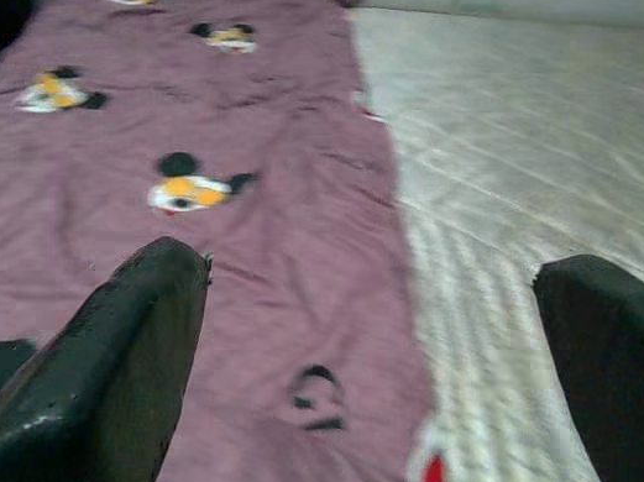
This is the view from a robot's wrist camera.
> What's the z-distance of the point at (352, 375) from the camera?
434 millimeters
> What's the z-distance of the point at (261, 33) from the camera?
989 millimeters
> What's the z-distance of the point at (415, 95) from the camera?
902 millimeters
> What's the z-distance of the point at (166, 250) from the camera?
90 millimeters
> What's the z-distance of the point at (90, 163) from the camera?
664 millimeters
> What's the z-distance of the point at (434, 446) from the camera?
395 millimeters
